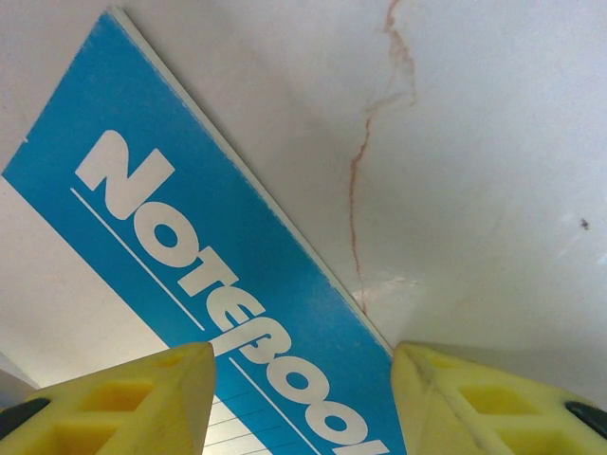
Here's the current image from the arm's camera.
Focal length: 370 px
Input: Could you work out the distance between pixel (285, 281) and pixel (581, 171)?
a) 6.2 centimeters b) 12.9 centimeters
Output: a) 6.2 centimeters
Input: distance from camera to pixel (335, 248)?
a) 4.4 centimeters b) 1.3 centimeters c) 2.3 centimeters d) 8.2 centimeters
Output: d) 8.2 centimeters
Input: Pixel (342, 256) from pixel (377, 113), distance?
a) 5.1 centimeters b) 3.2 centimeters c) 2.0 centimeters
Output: b) 3.2 centimeters
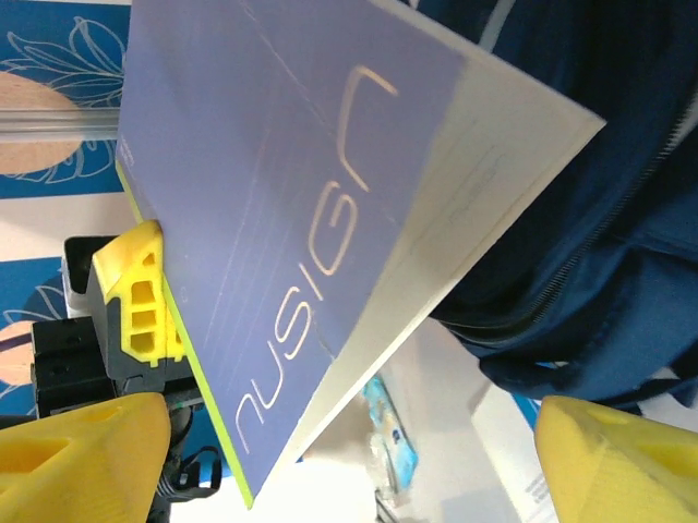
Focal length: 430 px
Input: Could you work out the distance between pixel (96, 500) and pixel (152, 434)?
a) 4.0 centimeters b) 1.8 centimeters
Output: b) 1.8 centimeters
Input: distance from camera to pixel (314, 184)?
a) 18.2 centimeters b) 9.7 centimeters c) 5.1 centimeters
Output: b) 9.7 centimeters
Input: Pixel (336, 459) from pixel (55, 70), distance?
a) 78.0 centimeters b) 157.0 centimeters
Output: a) 78.0 centimeters
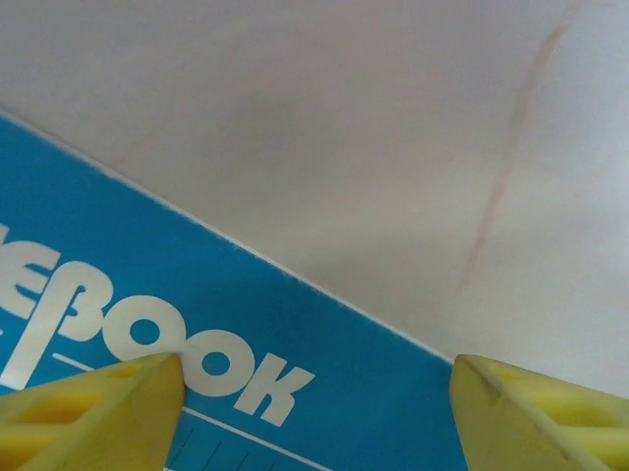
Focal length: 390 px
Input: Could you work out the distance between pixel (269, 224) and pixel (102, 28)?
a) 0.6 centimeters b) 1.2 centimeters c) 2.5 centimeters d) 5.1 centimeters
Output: d) 5.1 centimeters
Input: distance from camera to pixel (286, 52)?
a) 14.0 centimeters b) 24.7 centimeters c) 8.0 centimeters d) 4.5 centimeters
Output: c) 8.0 centimeters
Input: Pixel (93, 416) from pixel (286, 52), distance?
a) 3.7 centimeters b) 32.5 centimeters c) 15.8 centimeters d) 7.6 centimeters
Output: d) 7.6 centimeters
